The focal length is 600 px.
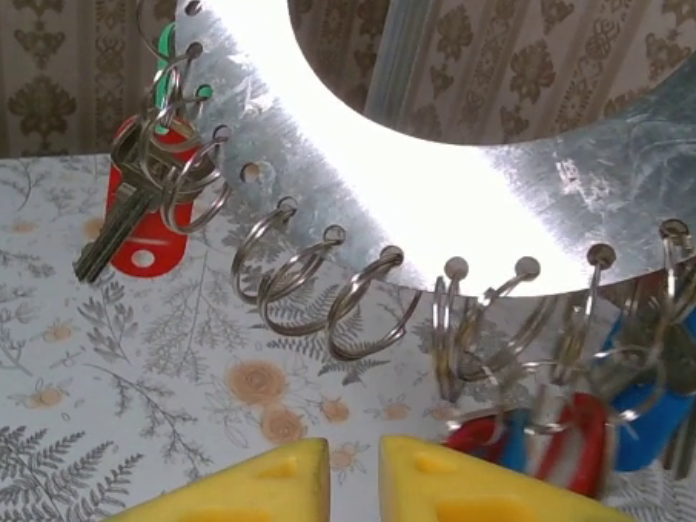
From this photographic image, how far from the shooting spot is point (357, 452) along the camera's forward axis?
389 mm

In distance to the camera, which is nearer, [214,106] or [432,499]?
[432,499]

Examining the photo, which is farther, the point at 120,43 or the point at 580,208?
the point at 120,43

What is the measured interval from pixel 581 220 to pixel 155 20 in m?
0.68

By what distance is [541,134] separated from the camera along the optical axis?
696mm

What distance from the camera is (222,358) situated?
1.411ft

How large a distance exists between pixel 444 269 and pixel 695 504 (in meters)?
0.42

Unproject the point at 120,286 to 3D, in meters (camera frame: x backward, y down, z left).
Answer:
(-0.469, 0.020, 0.177)

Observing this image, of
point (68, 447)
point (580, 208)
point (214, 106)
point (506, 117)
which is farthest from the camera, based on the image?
point (506, 117)

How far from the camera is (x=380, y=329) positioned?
1.628 ft

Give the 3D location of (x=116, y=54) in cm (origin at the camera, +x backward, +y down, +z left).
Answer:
(-66.7, -23.4, 26.3)

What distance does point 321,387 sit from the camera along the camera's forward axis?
428 mm

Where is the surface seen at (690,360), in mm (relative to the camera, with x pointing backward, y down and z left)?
(-99, 16, -57)

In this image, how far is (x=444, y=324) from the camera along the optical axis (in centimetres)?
10.1

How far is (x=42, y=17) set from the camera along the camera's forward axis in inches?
23.86

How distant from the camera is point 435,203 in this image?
10.4cm

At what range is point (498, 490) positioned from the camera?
73 millimetres

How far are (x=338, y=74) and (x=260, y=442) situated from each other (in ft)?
1.96

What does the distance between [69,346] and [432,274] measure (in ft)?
1.22

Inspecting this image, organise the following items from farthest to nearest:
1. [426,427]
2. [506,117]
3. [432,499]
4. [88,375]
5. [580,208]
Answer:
[506,117]
[426,427]
[88,375]
[580,208]
[432,499]

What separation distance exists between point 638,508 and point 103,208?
1.619 ft

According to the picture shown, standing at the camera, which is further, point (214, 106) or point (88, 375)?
point (88, 375)

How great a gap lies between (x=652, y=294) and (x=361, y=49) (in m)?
0.80
